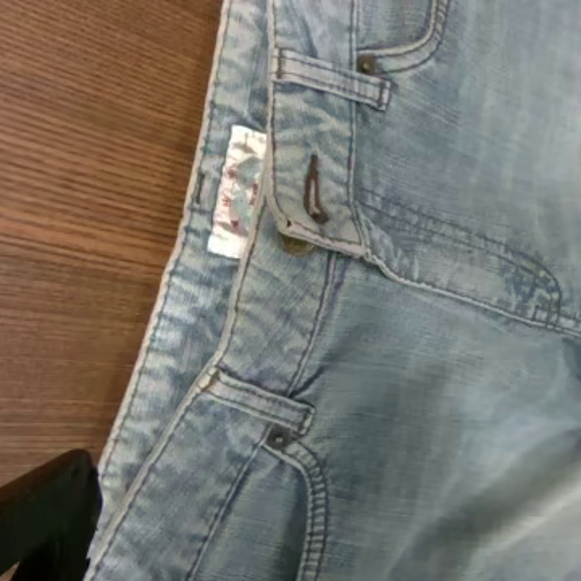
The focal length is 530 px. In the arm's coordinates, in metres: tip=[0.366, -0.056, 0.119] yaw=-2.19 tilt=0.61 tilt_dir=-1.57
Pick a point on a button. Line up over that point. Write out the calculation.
Button: pixel (299, 247)
Where the gripper would land: (188, 340)
Error right in the picture: about 0.047 m
Error up in the picture: about 0.037 m
Picture right, in the arm's axes = (cos(yaw), sin(yaw)) = (cos(-2.19), sin(-2.19)) = (-0.580, -0.814)
Picture up, in the arm's axes = (-sin(yaw), cos(yaw)) = (0.814, -0.580)
Move = error right * picture right + error up * picture up = 0.047 * (-0.580, -0.814) + 0.037 * (0.814, -0.580) = (0.003, -0.060) m
Target = tip + move = (0.366, -0.056) + (0.003, -0.060) = (0.369, -0.116) m
Length of the move = sqrt(0.003^2 + (-0.060)^2) = 0.060 m
Lined up before the move (within 0.02 m)? 0.060 >= 0.02, so no
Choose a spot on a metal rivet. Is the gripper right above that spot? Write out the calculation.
Metal rivet: pixel (367, 62)
Where the gripper would land: (188, 340)
Error right in the picture: about 0.079 m
Error up in the picture: about 0.119 m
Picture right, in the arm's axes = (cos(yaw), sin(yaw)) = (cos(-2.19), sin(-2.19)) = (-0.580, -0.814)
Picture up, in the arm's axes = (-sin(yaw), cos(yaw)) = (0.814, -0.580)
Move = error right * picture right + error up * picture up = 0.079 * (-0.580, -0.814) + 0.119 * (0.814, -0.580) = (0.051, -0.133) m
Target = tip + move = (0.366, -0.056) + (0.051, -0.133) = (0.417, -0.189) m
Length of the move = sqrt(0.051^2 + (-0.133)^2) = 0.142 m
Lined up (within 0.02 m)? 0.142 >= 0.02, so no
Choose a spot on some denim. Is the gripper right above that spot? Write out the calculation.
Denim: pixel (399, 381)
Where the gripper would land: (188, 340)
Error right in the picture: about 0.102 m
Error up in the picture: about -0.030 m
Picture right, in the arm's axes = (cos(yaw), sin(yaw)) = (cos(-2.19), sin(-2.19)) = (-0.580, -0.814)
Picture up, in the arm's axes = (-sin(yaw), cos(yaw)) = (0.814, -0.580)
Move = error right * picture right + error up * picture up = 0.102 * (-0.580, -0.814) + (-0.030) * (0.814, -0.580) = (-0.084, -0.066) m
Target = tip + move = (0.366, -0.056) + (-0.084, -0.066) = (0.282, -0.122) m
Length of the move = sqrt((-0.084)^2 + (-0.066)^2) = 0.107 m
Lined up (within 0.02 m)? 0.107 >= 0.02, so no
